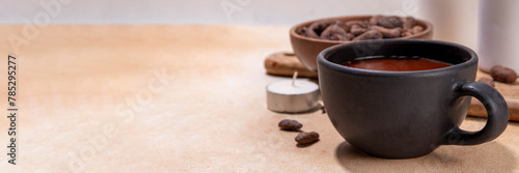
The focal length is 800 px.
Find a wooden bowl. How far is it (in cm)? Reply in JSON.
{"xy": [318, 46], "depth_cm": 63.5}
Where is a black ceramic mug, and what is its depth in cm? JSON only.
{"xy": [407, 97], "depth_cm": 48.9}
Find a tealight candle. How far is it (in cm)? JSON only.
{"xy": [292, 95], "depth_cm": 62.7}
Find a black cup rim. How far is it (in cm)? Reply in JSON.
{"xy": [392, 74], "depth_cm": 48.5}
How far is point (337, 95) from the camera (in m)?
0.507
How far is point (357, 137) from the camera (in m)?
0.516
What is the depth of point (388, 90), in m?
0.489
